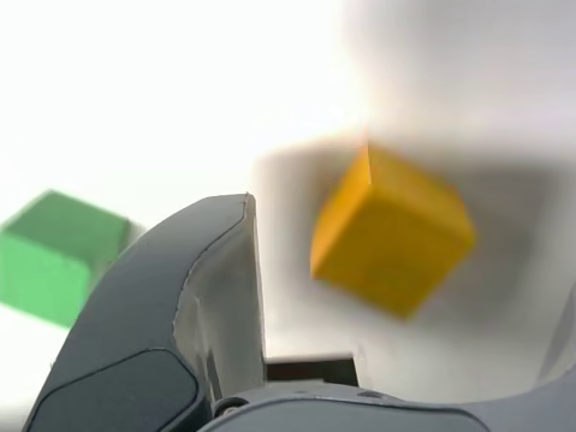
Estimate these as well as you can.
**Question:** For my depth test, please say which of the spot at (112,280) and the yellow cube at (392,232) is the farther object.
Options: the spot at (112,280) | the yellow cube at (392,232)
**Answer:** the yellow cube at (392,232)

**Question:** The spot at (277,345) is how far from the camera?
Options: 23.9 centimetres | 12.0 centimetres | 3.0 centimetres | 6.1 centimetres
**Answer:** 23.9 centimetres

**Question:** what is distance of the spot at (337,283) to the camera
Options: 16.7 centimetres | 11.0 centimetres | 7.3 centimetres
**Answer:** 16.7 centimetres

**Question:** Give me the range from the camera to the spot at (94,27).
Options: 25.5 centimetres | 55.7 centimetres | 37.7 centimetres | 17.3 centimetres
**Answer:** 17.3 centimetres

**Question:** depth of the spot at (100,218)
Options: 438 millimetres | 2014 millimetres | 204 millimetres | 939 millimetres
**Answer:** 204 millimetres

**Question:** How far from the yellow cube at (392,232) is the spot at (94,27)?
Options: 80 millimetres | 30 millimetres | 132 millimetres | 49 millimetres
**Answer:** 132 millimetres

